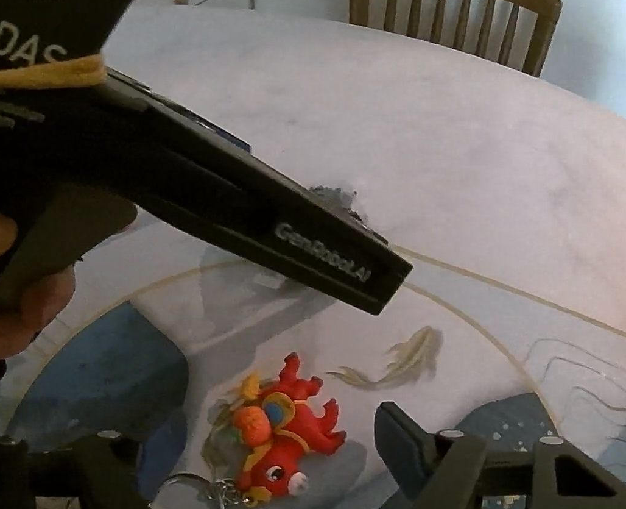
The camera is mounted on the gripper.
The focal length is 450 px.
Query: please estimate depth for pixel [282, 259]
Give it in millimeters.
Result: approximately 111 millimeters
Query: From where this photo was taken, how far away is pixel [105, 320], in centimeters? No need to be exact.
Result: approximately 20 centimeters
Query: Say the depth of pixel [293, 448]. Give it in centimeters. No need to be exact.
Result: approximately 15 centimeters
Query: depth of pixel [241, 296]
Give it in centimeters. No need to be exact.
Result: approximately 21 centimeters
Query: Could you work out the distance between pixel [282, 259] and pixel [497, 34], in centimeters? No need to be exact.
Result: approximately 100 centimeters
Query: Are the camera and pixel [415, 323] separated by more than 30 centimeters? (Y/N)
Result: N
